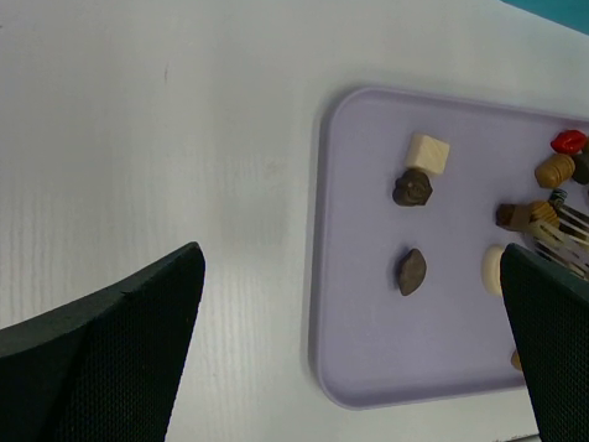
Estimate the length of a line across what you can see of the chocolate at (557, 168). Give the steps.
Physical size: about 3.2 cm
Edge pixels: (538, 182), (571, 159)
Apparent size = sqrt((571 - 538)^2 + (182 - 159)^2) = 40 px
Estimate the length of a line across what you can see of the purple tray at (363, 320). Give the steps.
Physical size: about 22.2 cm
Edge pixels: (468, 393), (490, 104)
Apparent size = sqrt((490 - 468)^2 + (393 - 104)^2) = 290 px
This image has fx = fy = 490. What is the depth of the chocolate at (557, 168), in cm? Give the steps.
Depth = focal length * physical size / apparent size = 490 * 3.2 / 40 = 39.2 cm
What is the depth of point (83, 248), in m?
0.27
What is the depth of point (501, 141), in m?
0.38
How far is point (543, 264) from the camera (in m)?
0.12
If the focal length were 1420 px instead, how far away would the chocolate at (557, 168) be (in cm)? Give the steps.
Depth = focal length * physical size / apparent size = 1420 * 3.2 / 40 = 113.6 cm
